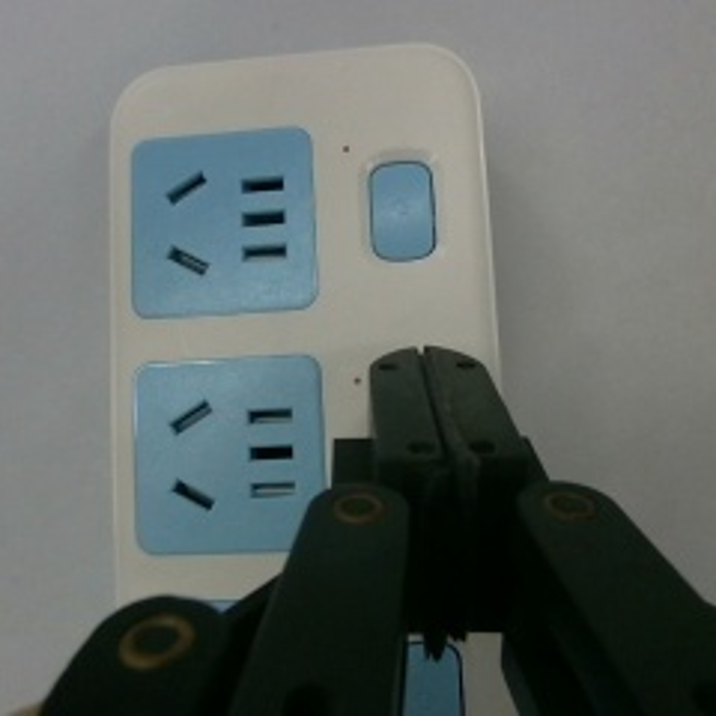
Query: Can you estimate how long the top switch at (404, 204) is, in centimeters?
Result: 1.8 centimetres.
Query: need width of the top switch at (404, 204)
(Unit: centimeters)
Result: Maybe 1.1 centimetres.
